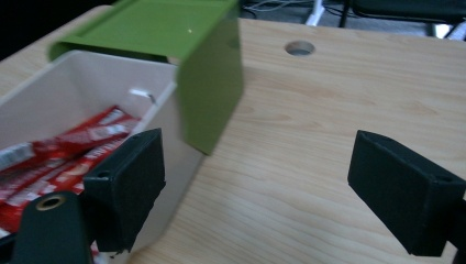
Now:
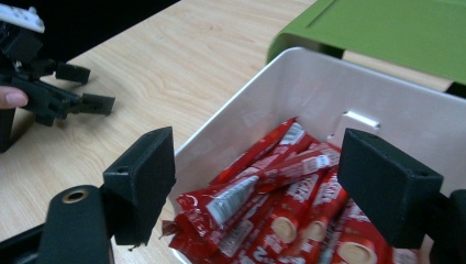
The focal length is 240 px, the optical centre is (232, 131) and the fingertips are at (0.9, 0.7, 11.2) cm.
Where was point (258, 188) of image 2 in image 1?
[43, 154]
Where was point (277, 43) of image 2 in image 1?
[57, 49]
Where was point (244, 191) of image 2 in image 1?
[16, 155]
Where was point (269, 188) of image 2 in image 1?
[61, 154]
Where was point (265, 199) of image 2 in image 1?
[67, 165]
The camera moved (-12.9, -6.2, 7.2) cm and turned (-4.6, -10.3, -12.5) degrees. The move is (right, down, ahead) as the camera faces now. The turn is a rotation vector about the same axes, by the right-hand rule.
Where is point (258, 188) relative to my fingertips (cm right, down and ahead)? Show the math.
Same point in image 1: (43, 154)
Lens distortion: small
Corrected for the turn = (43, 154) rotated by (4.6, 10.3, 12.5) degrees = (106, 101)
Shift in x = 106 - 258 = -152 px
Pixels from centre = 106 - 232 = -126 px
Depth = (focal length * move right - pixels from centre * move ahead) / shift = (240 * (-12.9) - (-126) * 7.2) / (-152) = (-3096 - (-907.2)) / (-152) = -2188.8 / (-152) = 14.4 cm
Right of the camera = (x - centre x) * depth / focal length = (258 - 232) * 14.4 / 240 = 1.6 cm
Down from the camera = (y - centre y) * depth / focal length = (188 - 131) * 14.4 / 240 = 3.4 cm
Offset = (right, down, depth) - fingertips = (1.6, 3.4, 14.4) - (0.9, 0.7, 11.2) = (0.7, 2.7, 3.2) cm
If I closed now, would that point be between the fingertips? no
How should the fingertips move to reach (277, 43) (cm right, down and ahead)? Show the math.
Same point in image 1: (57, 49)
Lens distortion: small
Corrected for the turn = (57, 49) rotated by (4.6, 10.3, 12.5) degrees = (133, 7)
Shift in x = 133 - 277 = -144 px
Pixels from centre = 133 - 232 = -99 px
Depth = (focal length * move right - pixels from centre * move ahead) / shift = (240 * (-12.9) - (-99) * 7.2) / (-144) = (-3096 - (-712.8)) / (-144) = -2383.2 / (-144) = 16.5 cm
Right of the camera = (x - centre x) * depth / focal length = (277 - 232) * 16.5 / 240 = 3.1 cm
Down from the camera = (y - centre y) * depth / focal length = (43 - 131) * 16.5 / 240 = -6.0 cm
Offset = (right, down, depth) - fingertips = (3.1, -6.0, 16.5) - (0.9, 0.7, 11.2) = (2.2, -6.7, 5.3) cm
If I closed now, would that point be between the fingertips? no
